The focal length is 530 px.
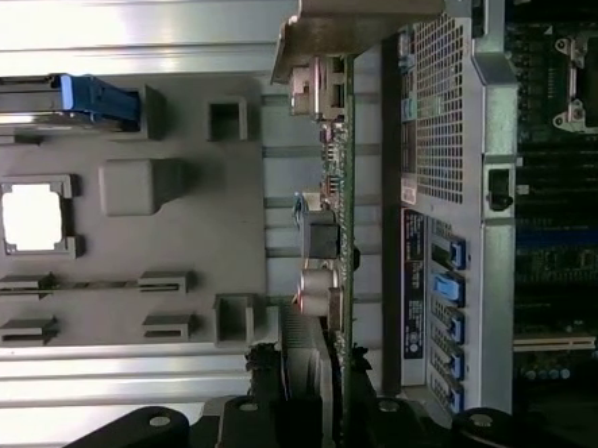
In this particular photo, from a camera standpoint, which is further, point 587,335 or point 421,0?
point 587,335

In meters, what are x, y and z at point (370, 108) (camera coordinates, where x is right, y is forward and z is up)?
(0.055, 0.412, 0.089)

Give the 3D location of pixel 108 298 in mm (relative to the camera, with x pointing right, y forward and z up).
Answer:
(-150, 414, -59)

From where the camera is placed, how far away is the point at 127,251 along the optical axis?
412 mm

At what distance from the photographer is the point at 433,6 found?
92 mm

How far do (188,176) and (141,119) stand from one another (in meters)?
0.063

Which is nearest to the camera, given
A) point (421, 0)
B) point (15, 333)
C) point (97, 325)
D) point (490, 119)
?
point (421, 0)

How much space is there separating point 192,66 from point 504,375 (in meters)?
0.300

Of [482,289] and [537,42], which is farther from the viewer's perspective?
[537,42]

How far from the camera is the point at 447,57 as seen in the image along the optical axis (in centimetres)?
29.6

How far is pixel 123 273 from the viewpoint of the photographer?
0.414 m

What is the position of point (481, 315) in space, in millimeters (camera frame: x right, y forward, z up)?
(89, 264, -44)

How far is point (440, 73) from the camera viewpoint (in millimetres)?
308

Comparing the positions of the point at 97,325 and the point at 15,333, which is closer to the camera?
the point at 15,333

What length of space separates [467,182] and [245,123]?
0.529ft

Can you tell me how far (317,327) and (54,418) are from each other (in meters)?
0.383

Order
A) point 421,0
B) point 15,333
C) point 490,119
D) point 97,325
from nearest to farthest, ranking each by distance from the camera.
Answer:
point 421,0 → point 490,119 → point 15,333 → point 97,325

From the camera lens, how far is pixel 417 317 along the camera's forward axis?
16.54 inches

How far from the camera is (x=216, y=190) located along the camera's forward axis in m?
0.410

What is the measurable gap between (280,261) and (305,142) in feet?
0.316

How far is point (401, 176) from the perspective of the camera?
404 mm

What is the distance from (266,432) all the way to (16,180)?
36.3 cm

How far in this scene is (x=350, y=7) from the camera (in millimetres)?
91
